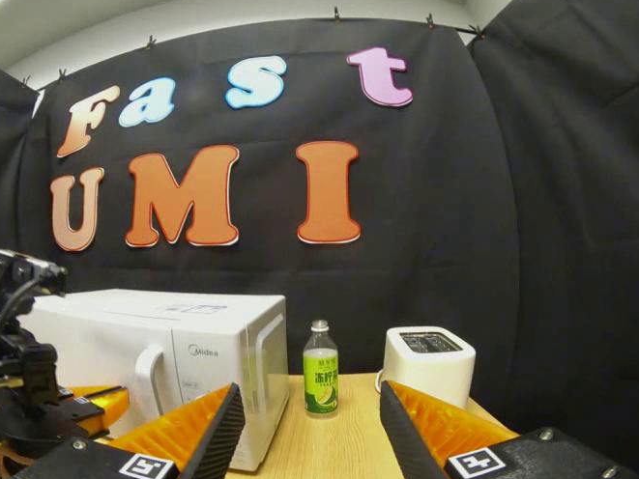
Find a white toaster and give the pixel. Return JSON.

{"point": [428, 363]}

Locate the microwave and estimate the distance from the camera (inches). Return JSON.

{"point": [188, 349], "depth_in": 11}

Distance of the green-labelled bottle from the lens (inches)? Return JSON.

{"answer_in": 18}

